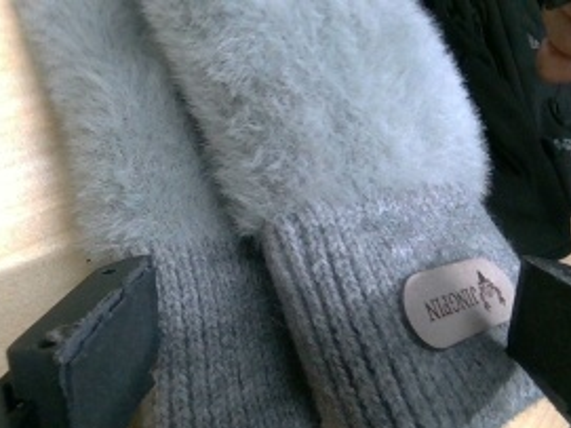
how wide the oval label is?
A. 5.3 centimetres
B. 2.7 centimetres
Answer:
B
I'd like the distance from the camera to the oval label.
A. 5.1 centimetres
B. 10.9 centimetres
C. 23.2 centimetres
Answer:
B
